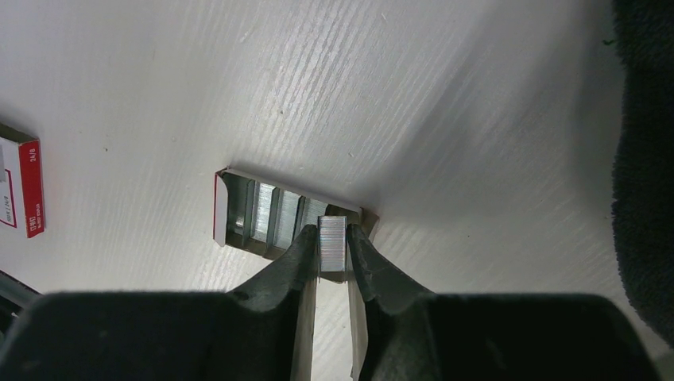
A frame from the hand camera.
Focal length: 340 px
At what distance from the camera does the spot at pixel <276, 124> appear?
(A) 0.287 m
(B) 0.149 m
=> B
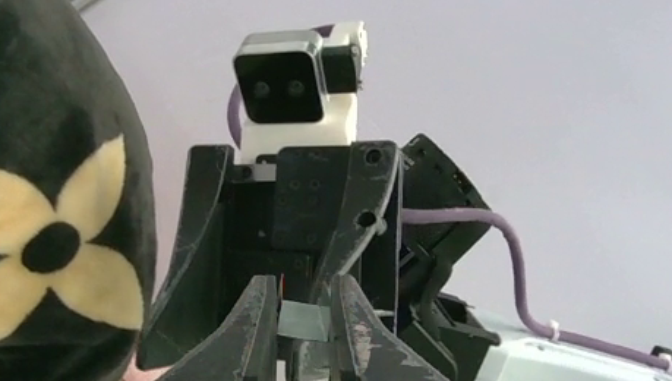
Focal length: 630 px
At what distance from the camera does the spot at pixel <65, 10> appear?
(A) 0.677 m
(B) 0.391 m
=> B
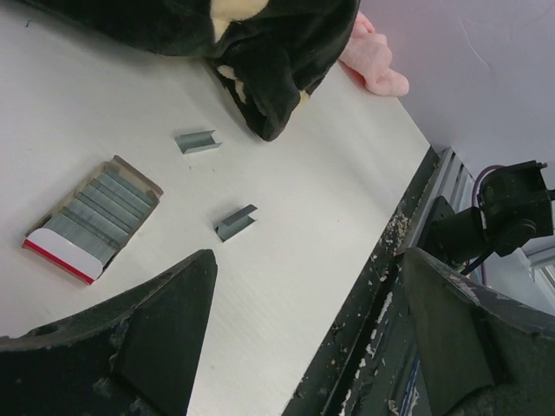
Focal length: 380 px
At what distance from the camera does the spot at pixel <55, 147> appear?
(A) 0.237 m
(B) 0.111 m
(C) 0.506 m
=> A
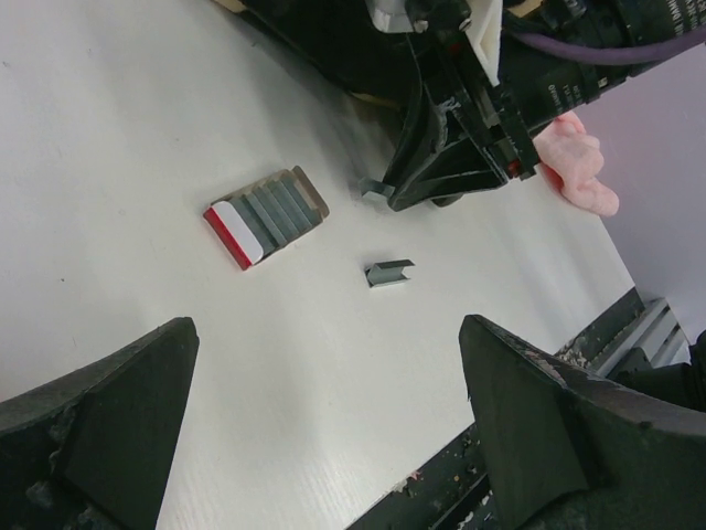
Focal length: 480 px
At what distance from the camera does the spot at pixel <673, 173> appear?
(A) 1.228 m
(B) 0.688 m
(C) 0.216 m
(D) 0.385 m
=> B
